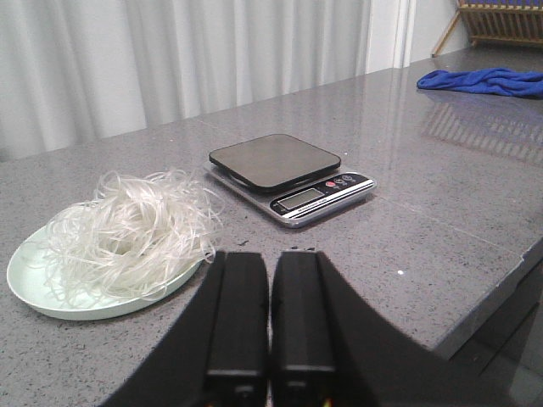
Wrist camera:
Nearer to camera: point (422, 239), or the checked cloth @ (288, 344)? No checked cloth in this image
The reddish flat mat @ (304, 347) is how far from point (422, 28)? No reddish flat mat visible
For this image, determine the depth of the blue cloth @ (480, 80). About 95.6 centimetres
